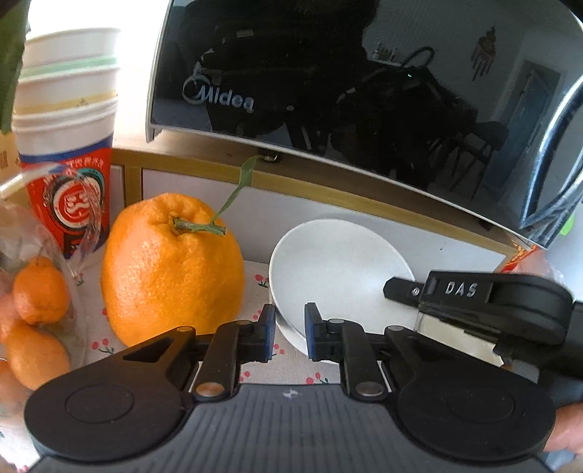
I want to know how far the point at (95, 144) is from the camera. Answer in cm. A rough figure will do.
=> 13 cm.
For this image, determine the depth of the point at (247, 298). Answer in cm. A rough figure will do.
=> 22 cm.
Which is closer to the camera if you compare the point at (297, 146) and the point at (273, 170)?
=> The point at (297, 146).
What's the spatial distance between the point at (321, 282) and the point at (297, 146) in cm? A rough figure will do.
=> 10 cm.
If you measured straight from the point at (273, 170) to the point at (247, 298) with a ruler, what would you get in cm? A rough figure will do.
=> 11 cm.
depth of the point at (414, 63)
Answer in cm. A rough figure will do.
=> 12 cm.
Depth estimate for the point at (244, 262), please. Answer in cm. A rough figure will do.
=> 24 cm.
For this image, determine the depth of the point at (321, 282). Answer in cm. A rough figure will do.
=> 20 cm.
